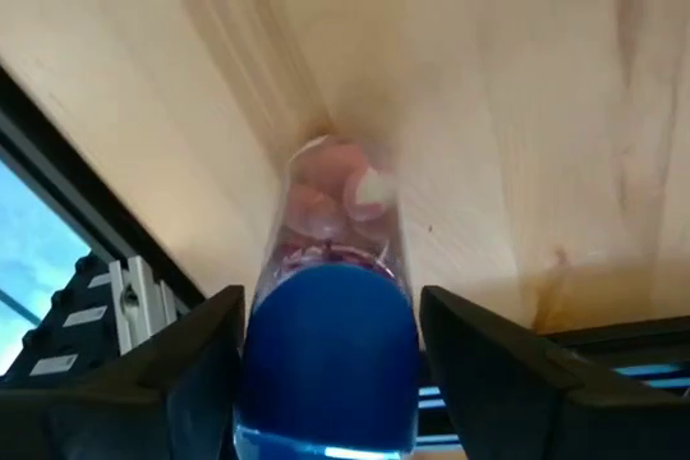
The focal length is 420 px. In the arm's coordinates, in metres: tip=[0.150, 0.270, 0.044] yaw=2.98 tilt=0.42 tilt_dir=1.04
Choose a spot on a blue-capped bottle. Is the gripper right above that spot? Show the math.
Blue-capped bottle: pixel (330, 345)
Spot straight below the gripper: (352, 192)
Error right in the picture ≈ -0.001 m
Error up in the picture ≈ 0.017 m (as if seen from straight overhead; perspective puts the point's pixel below the landing spot)
Picture right, in the arm's axes = (cos(yaw), sin(yaw)) = (cos(2.98), sin(2.98)) = (-0.987, 0.161)
Picture up, in the arm's axes = (-sin(yaw), cos(yaw)) = (-0.161, -0.987)
Move = error right × picture right + error up × picture up = -0.001 × (-0.987, 0.161) + 0.017 × (-0.161, -0.987) = (-0.002, -0.017) m
Target = tip + move = (0.150, 0.270) + (-0.002, -0.017) = (0.148, 0.253) m
Distance to move = √((-0.002)² + (-0.017)²) = 0.017 m
Lined up (within 0.02 m)? 0.017 < 0.02, so yes
